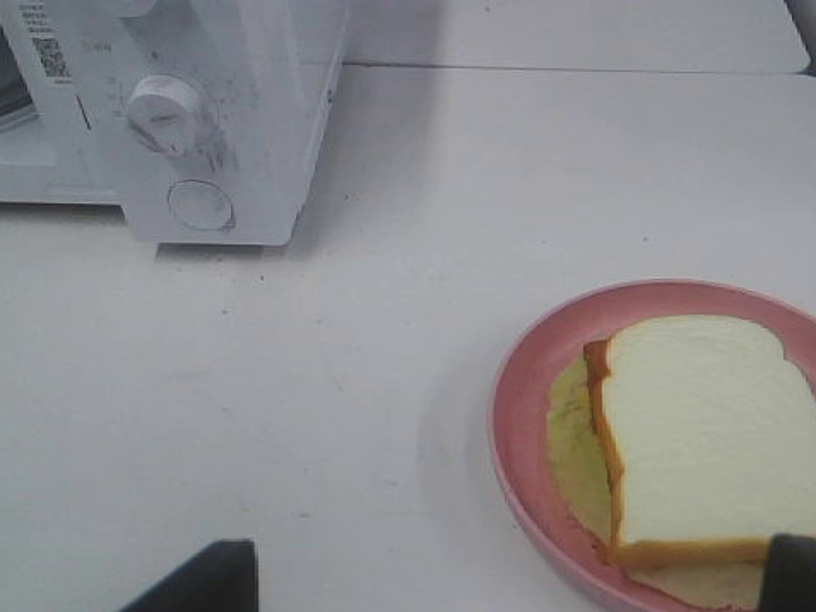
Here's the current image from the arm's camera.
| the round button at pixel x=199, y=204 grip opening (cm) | 3.5 |
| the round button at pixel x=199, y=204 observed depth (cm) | 49.3 |
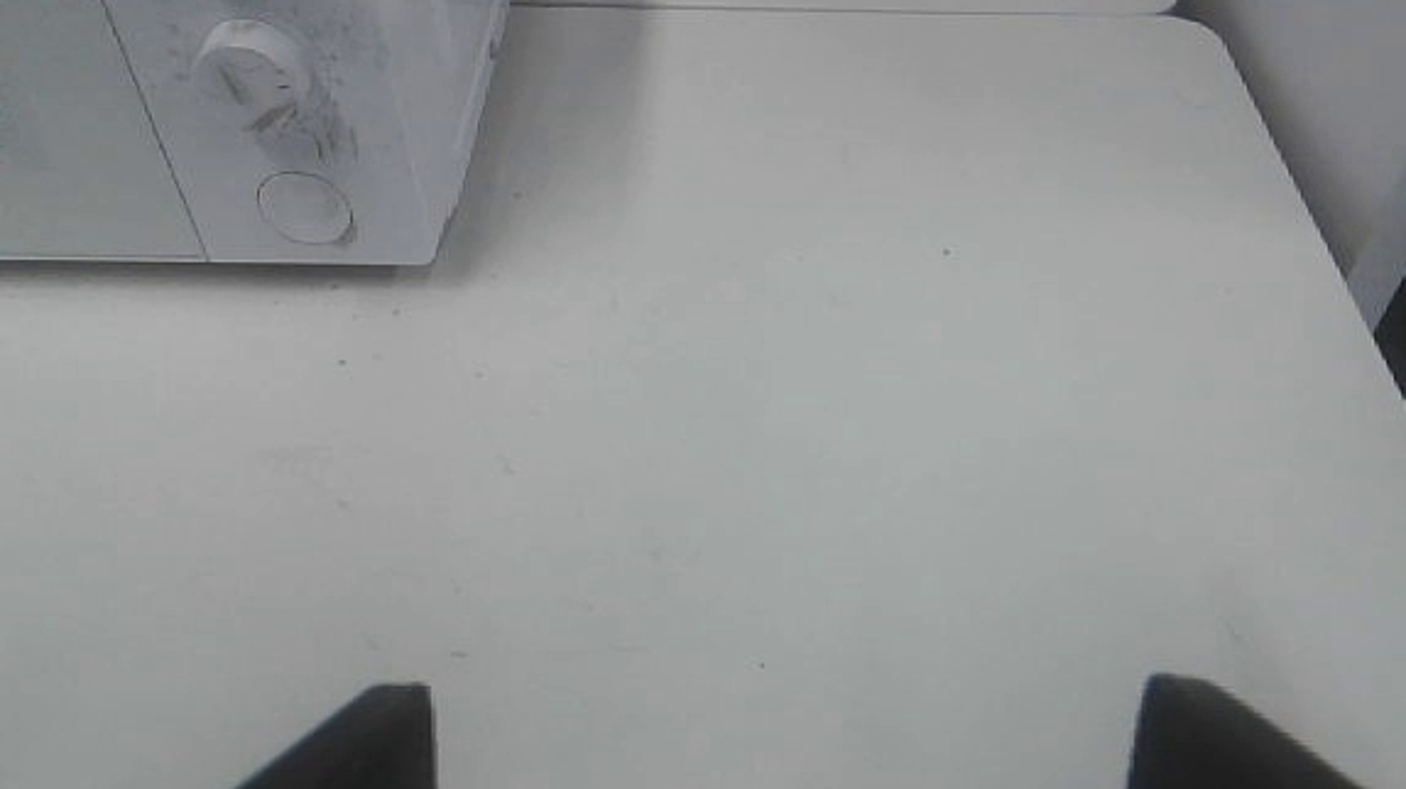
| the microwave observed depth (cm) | 43.1 |
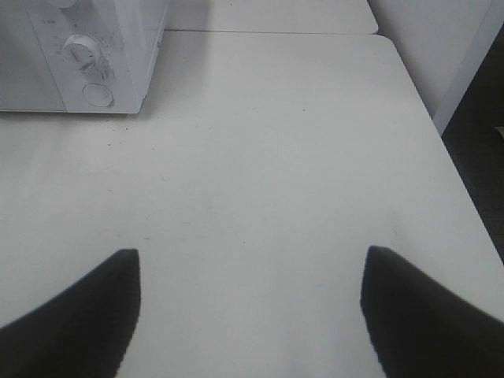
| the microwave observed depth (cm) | 43.1 |
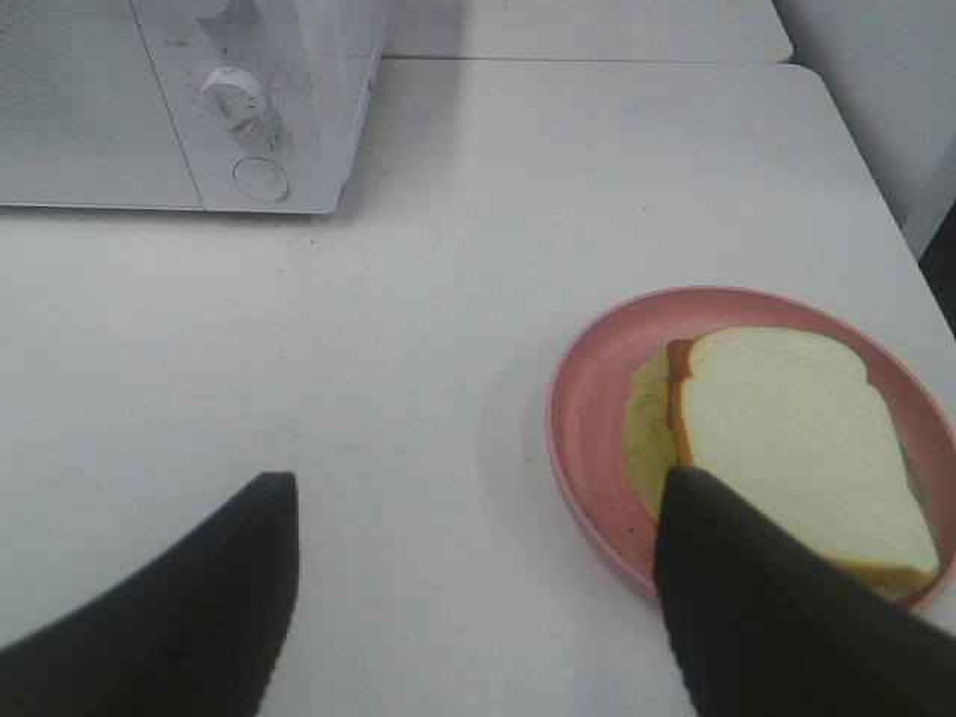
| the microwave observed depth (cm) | 44.3 |
